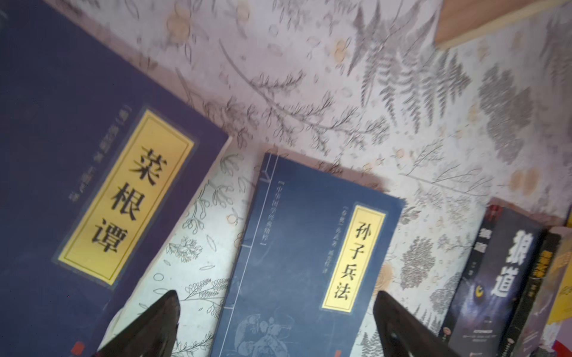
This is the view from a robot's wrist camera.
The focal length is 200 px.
(1) Someone facing the camera is told to glance toward the cover located at 485,299. With 12 o'clock straight ahead, should they glance nearer 3 o'clock or 9 o'clock?
Solution: 9 o'clock
(2) Is the claim 'the cover located at 485,299 is not on the left side of the photo' correct?
Solution: yes
